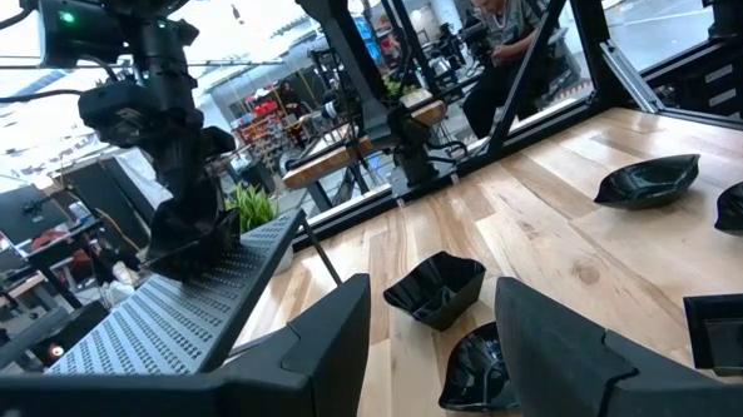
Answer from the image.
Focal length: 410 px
(1) Must the glossy black rounded plate seen at (649, 183) go left or right to be in the horizontal centre of the picture?
Solution: left
(2) is the robot's hand on the left or right of the perforated rack seen at (168, 334) in this shot?
Solution: right
(3) Down or up in the picture: which way must the perforated rack seen at (168, 334) go to end up at the glossy black rounded plate seen at (649, 183)?
Solution: up
